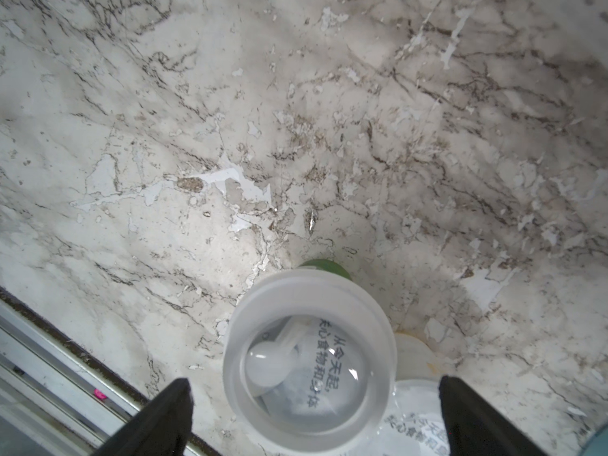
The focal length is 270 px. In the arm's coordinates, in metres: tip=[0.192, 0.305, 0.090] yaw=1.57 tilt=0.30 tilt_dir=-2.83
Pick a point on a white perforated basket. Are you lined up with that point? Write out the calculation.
White perforated basket: at (606, 21)
Spot straight below the gripper: (313, 375)
Gap right in the image ≈ 0.133 m
Gap up in the image ≈ 0.141 m
Image right, in the arm's axes = (cos(yaw), sin(yaw)) = (cos(1.57), sin(1.57)) = (0.001, 1.000)
Image up, in the arm's axes = (-sin(yaw), cos(yaw)) = (-1.000, 0.001)
Move = gap right × image right + gap up × image up = 0.133 × (0.001, 1.000) + 0.141 × (-1.000, 0.001) = (-0.141, 0.133) m
Target = tip + move = (0.192, 0.305) + (-0.141, 0.133) = (0.051, 0.438) m
Length of the move = √((-0.141)² + 0.133²) = 0.194 m
Lined up (within 0.02 m)? 0.194 ≥ 0.02, so no
